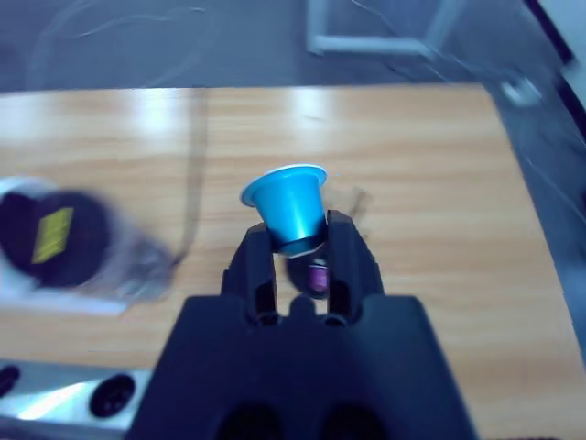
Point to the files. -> Not in this picture.
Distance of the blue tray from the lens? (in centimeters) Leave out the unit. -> Not visible.
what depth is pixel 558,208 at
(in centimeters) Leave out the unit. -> 131.7
